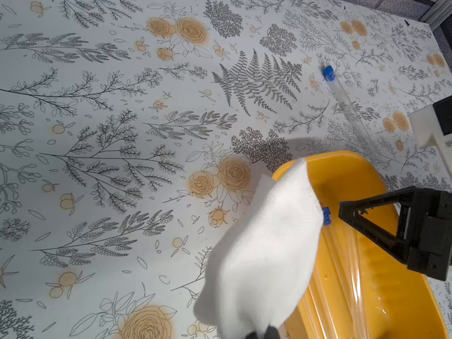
### how far left-right is the white cloth near x=246, y=311 relative to the hand
(in centimeters)
For the white cloth near x=246, y=311: 0.4cm left.

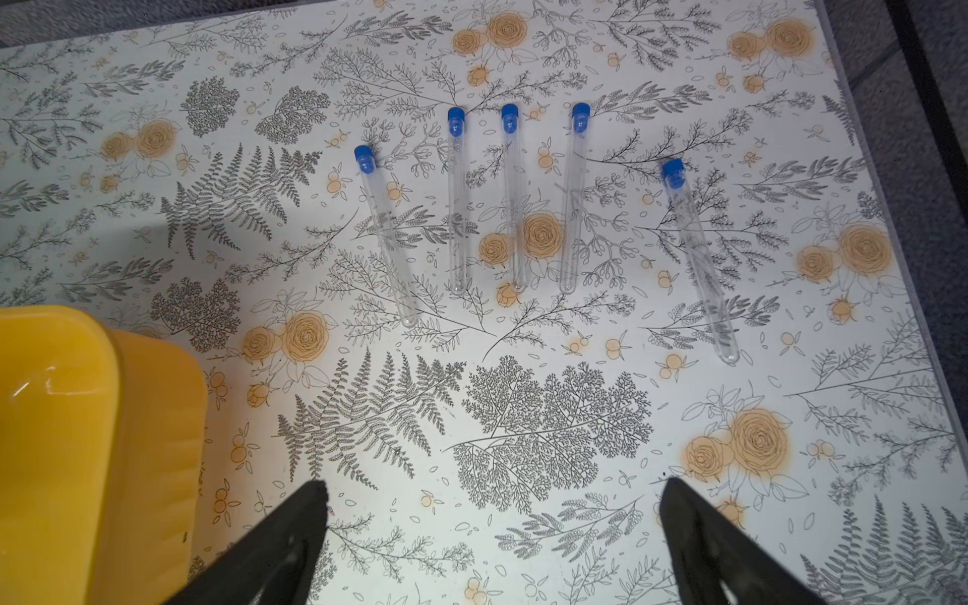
### how far left-right is the blue tube cap near x=364, y=154 relative to the hand
(in centimeters)
For the blue tube cap near x=364, y=154: 11.2cm left.

